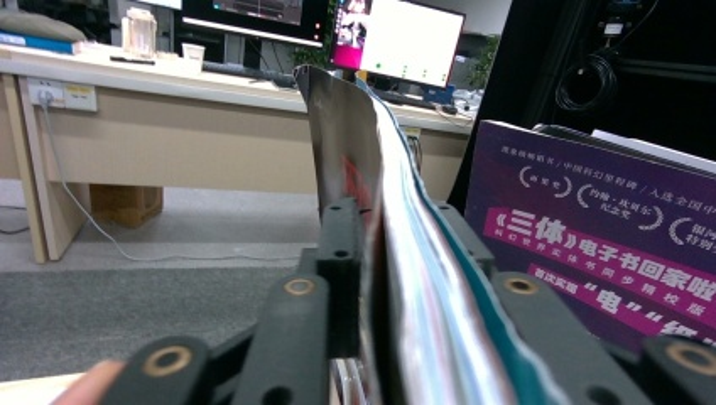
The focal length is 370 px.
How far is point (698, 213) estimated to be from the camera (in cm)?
16.6

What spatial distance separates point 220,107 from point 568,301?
4.268ft

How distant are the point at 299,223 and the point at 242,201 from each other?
1.278ft

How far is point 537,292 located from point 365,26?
1.803m

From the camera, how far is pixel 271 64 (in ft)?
6.136

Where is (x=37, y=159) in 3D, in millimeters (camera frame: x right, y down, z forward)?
(-1041, -142, 1183)

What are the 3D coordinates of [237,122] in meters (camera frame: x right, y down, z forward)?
(-0.441, -0.295, 1.340)

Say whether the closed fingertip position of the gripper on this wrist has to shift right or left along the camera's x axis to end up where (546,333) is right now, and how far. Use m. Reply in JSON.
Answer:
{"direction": "right", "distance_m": 0.022}

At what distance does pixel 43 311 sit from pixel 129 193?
0.610 metres

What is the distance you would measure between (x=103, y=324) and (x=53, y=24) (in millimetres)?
1000

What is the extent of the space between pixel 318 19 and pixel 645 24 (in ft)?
3.984

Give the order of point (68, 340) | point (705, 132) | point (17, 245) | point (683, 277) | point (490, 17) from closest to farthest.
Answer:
point (683, 277) < point (705, 132) < point (68, 340) < point (17, 245) < point (490, 17)

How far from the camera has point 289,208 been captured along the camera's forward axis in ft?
7.133

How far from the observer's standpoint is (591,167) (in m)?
0.194

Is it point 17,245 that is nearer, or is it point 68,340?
point 68,340

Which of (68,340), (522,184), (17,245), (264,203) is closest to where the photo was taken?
(522,184)

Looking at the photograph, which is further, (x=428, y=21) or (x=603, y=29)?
(x=428, y=21)

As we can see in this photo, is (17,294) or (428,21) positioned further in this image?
(428,21)

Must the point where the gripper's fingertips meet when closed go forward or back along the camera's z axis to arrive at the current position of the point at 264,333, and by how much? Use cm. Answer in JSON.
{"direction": "back", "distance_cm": 5.1}

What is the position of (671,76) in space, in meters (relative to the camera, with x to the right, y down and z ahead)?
(0.850, -0.342, 0.985)

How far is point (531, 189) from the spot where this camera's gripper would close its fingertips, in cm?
14.7

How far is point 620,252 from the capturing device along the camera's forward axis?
0.195 m

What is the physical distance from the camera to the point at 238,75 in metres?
1.474

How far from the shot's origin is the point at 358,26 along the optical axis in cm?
166.4

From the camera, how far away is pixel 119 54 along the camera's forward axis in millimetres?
1327

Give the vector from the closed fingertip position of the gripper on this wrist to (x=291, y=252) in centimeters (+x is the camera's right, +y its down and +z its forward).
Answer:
(-32.5, 22.8, 163.6)

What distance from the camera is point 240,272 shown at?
1.528 m
